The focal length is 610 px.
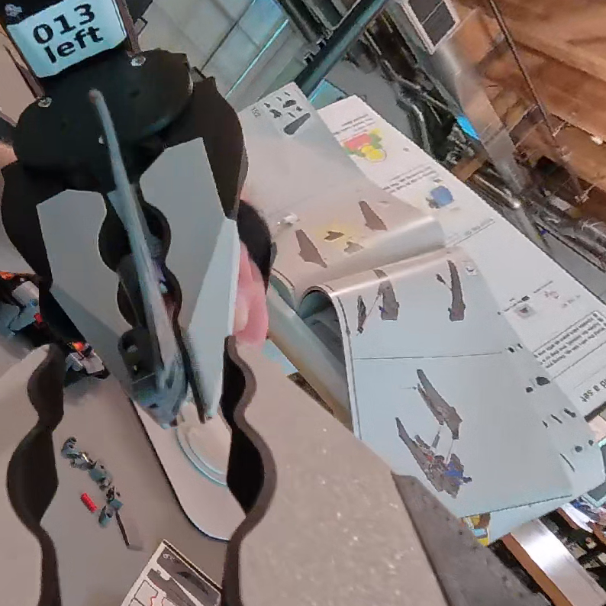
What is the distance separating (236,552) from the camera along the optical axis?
76mm

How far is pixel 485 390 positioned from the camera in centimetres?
59.5

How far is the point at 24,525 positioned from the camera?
72mm

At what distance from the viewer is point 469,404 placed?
0.578 m

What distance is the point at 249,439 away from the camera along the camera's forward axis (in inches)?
3.93

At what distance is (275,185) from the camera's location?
0.686 meters
